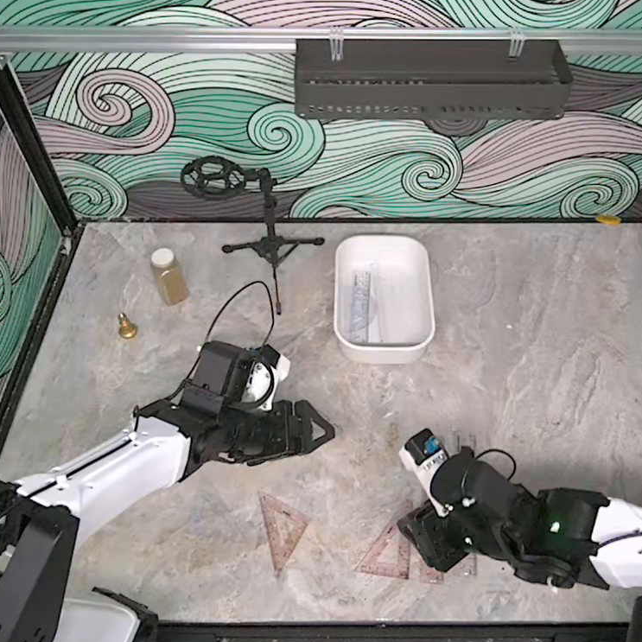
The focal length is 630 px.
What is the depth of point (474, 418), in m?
0.974
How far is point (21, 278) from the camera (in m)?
1.117
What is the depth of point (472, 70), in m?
0.973
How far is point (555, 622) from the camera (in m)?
0.795
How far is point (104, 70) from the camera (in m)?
1.027
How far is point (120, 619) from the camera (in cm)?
62.5
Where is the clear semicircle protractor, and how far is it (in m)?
(362, 302), 1.107 m
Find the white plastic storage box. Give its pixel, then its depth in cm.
(385, 284), 113.6 cm
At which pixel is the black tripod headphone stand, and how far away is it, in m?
(214, 177), 0.955 m
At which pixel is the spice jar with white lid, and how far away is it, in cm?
(173, 289), 108.7 cm
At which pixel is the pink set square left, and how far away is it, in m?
(285, 528), 0.856 m
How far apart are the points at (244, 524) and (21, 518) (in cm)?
44.2
